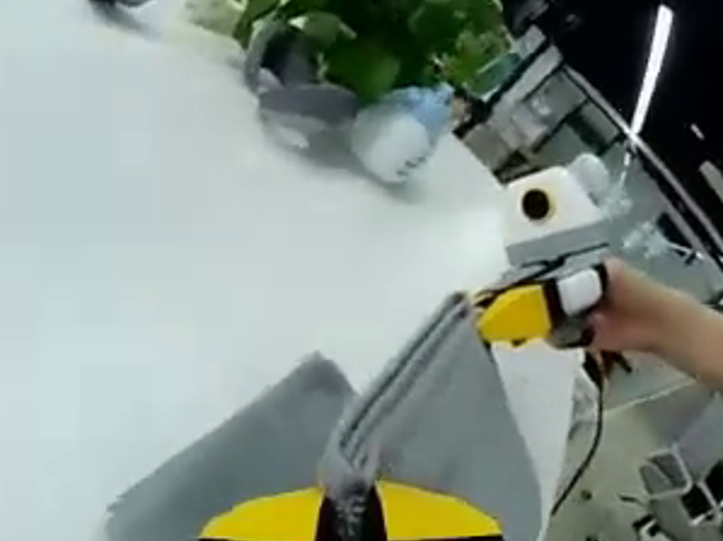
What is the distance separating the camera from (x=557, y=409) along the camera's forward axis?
23.00 inches

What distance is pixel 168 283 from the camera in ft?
0.89

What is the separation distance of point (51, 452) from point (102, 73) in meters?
0.33

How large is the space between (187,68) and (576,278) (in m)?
0.44

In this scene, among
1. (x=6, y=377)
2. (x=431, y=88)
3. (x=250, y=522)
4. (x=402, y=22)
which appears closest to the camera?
(x=250, y=522)

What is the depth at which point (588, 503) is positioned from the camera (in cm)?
241.2

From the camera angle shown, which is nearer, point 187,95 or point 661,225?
point 187,95

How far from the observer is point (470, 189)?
3.919 ft

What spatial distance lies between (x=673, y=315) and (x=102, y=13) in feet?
1.98

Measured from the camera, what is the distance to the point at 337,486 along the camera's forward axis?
11.8 cm

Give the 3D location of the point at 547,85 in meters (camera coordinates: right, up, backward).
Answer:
(2.382, 2.358, -5.957)

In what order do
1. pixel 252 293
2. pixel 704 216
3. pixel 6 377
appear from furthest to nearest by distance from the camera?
1. pixel 704 216
2. pixel 252 293
3. pixel 6 377

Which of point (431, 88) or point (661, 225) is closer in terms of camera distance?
point (431, 88)

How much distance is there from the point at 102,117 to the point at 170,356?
0.661 feet

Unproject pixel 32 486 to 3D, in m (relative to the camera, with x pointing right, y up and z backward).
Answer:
(-0.116, -0.077, -0.142)

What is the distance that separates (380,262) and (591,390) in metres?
0.71

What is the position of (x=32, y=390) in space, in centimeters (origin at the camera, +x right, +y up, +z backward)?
(-12.9, -4.8, -16.7)

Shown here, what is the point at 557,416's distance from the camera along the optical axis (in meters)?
0.56

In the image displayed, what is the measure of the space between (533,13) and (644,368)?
4.634 feet

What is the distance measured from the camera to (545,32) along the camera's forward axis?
6.113ft

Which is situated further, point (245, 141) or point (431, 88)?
point (431, 88)

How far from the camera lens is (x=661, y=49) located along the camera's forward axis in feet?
12.37

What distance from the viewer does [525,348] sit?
2.142 ft
